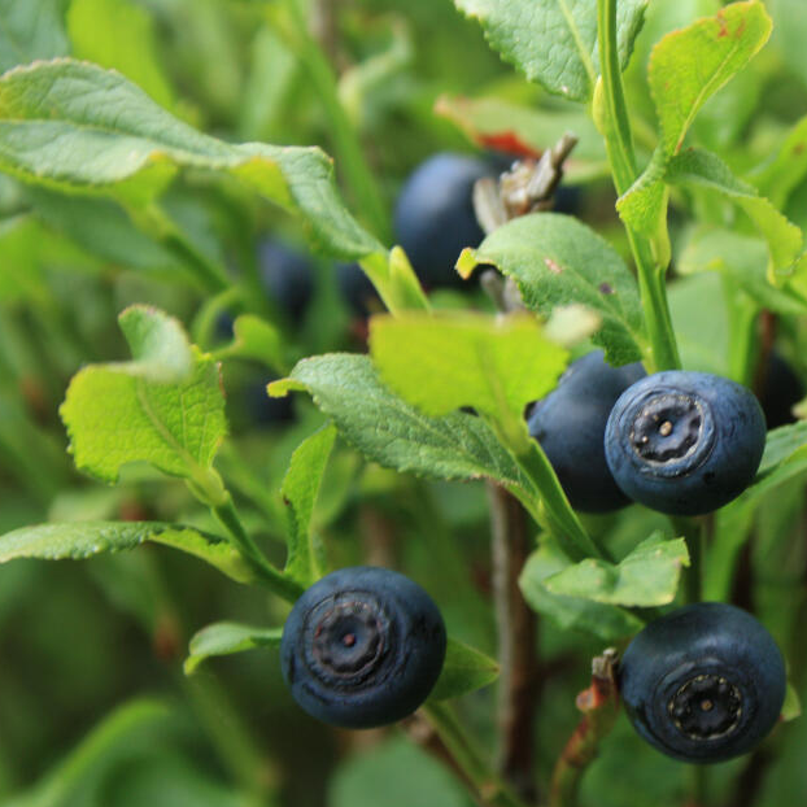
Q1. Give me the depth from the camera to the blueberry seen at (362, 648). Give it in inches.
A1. It's about 3.0 inches away.

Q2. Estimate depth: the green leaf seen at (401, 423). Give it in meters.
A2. The depth is 0.076 meters.

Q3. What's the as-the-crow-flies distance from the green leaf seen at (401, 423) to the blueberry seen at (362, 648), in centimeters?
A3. Roughly 1.0 centimeters.

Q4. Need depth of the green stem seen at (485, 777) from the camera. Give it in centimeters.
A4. That's 8.9 centimeters.

